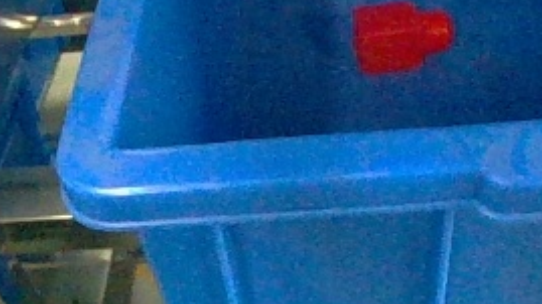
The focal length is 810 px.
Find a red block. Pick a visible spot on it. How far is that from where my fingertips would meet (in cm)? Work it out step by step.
Where the fingertips would meet: pixel (313, 299), depth: about 10.1 cm
Red block: pixel (399, 33), depth: about 50.3 cm
Forward = object depth - fingertip depth = 50.3 - 10.1 = 40.2 cm
Right of the fingertips: about 8.9 cm
Down from the fingertips: about -7.5 cm
Straight-line distance = sqrt(forward^2 + right^2 + down^2) = sqrt(40.2^2 + 8.9^2 + (-7.5)^2) = 41.9 cm
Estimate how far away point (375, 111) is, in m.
0.497
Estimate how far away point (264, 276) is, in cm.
25.8
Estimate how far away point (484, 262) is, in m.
0.246
